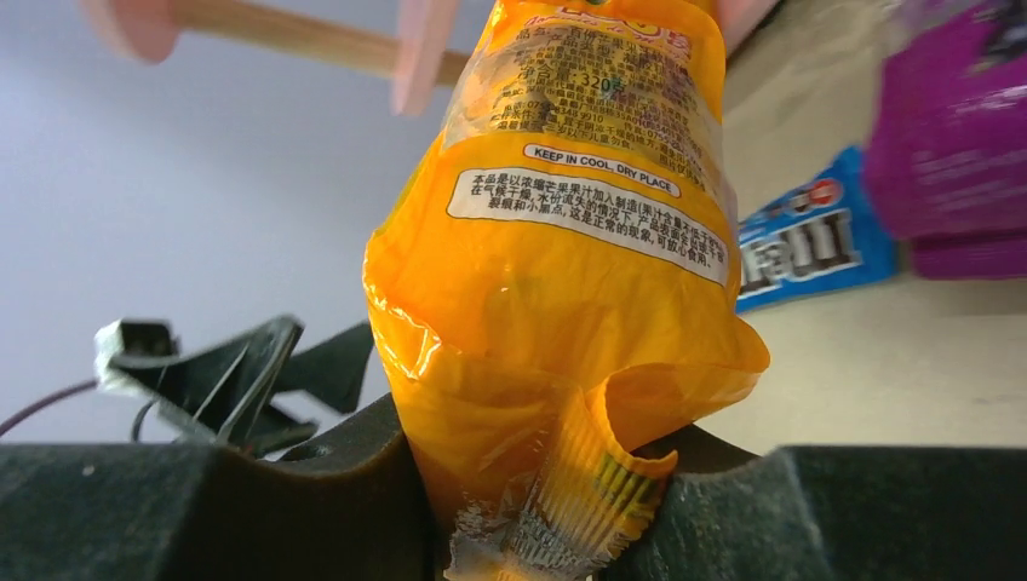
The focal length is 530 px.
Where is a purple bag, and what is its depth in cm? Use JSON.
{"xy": [946, 151], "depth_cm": 15.0}
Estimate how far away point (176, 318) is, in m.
0.670
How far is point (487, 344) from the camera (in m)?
0.068
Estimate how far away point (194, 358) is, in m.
0.320
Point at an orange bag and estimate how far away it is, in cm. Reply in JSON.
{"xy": [564, 339], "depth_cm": 7.0}
